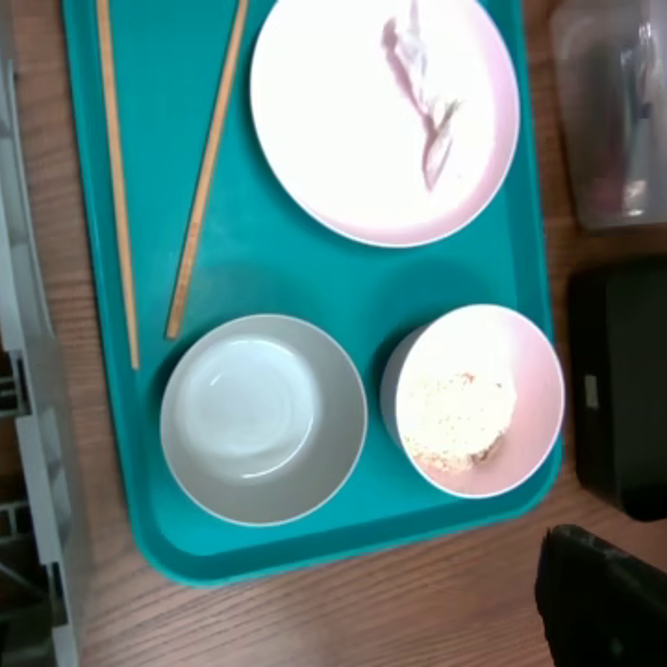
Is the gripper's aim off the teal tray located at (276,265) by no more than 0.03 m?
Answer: No
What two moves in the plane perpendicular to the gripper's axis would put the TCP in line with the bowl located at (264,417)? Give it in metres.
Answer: Right: 0.008 m / down: 0.142 m
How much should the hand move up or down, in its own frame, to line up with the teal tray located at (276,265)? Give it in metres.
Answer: Down: 0.058 m
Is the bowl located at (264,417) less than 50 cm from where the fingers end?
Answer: Yes
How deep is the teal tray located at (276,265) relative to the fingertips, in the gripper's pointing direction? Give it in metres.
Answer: About 0.296 m
